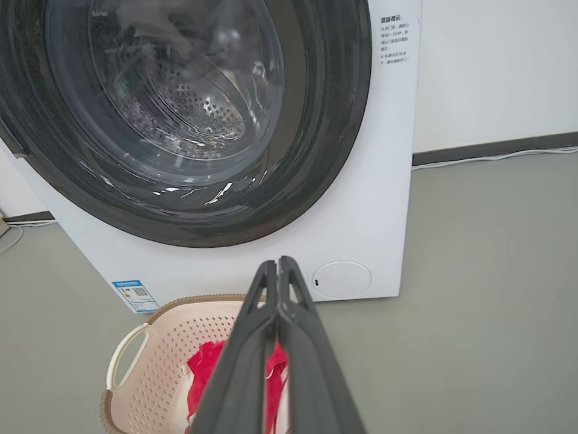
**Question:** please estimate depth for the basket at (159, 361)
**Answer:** Its depth is about 0.49 meters.

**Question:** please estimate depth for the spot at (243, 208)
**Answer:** Its depth is about 0.44 meters.

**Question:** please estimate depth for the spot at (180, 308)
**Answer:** Its depth is about 0.51 meters.

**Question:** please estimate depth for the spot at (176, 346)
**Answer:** Its depth is about 0.53 meters.

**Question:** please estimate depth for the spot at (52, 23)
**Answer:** Its depth is about 0.32 meters.

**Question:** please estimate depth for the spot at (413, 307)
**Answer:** Its depth is about 0.57 meters.

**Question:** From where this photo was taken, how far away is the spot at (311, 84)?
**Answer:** Looks like 0.33 meters.

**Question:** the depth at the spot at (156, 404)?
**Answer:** The spot at (156, 404) sits about 0.46 meters away.

